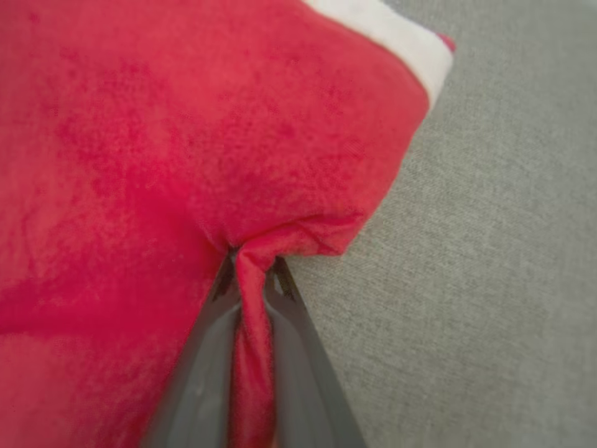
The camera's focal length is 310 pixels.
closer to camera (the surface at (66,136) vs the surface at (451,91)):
The surface at (66,136).
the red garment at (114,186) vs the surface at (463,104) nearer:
The red garment at (114,186).
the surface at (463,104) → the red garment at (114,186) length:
0.147m.
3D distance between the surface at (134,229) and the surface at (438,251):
0.112m.
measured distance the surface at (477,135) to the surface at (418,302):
0.078m.
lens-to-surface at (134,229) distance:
0.096m.
